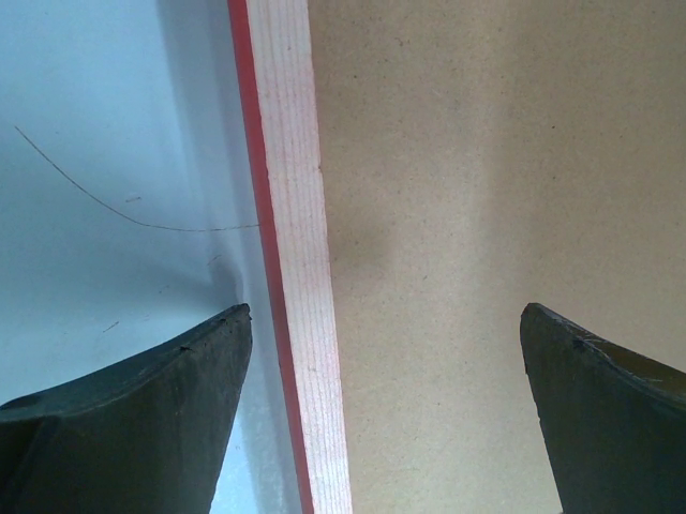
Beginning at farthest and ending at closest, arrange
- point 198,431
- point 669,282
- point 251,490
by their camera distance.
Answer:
point 669,282
point 251,490
point 198,431

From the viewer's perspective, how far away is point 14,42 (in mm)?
114

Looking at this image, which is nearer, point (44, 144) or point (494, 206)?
point (44, 144)

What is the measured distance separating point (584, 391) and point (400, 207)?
0.082 m

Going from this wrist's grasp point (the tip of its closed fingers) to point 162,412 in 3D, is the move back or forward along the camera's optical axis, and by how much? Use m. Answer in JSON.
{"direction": "back", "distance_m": 0.053}

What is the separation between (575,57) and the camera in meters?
0.160

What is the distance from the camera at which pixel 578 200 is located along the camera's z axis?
0.622ft

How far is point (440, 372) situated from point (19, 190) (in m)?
0.156

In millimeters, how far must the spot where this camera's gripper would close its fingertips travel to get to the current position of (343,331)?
24

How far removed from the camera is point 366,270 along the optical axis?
0.161 metres

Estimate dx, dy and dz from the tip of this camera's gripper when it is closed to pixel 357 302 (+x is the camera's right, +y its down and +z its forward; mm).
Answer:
(-8, -3, 16)

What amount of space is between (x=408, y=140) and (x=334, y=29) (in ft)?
0.129

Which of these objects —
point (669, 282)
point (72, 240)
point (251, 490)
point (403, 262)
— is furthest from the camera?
point (669, 282)

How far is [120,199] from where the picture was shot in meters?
0.133

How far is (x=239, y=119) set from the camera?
139 millimetres

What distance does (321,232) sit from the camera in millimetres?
144

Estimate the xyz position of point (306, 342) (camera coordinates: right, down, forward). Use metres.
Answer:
(-0.012, 0.029, 0.161)

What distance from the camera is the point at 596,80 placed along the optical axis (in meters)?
0.168

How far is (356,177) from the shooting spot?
0.146 metres

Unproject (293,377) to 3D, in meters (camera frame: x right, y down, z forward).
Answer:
(-0.017, 0.043, 0.167)

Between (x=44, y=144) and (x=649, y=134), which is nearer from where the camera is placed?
(x=44, y=144)

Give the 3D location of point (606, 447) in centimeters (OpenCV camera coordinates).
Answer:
(5.2, 3.8, 8.6)

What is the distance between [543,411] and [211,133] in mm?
123

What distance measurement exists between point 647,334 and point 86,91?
300 millimetres

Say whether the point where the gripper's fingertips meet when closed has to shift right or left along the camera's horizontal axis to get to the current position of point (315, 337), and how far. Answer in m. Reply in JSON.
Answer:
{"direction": "left", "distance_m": 0.023}

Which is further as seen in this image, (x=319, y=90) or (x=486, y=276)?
(x=486, y=276)

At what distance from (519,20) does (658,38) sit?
2.99 inches
